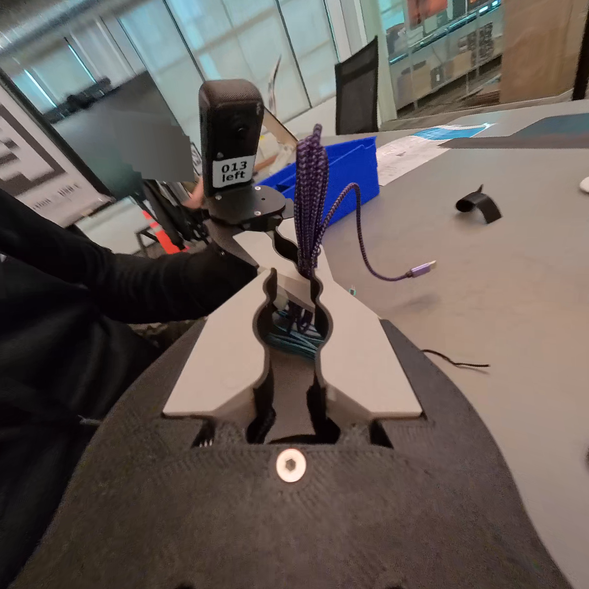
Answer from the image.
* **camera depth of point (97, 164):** 303.5 centimeters
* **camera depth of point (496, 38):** 392.4 centimeters
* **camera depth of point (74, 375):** 22.2 centimeters
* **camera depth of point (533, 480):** 13.0 centimeters
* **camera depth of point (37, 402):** 18.6 centimeters
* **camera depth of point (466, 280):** 24.7 centimeters
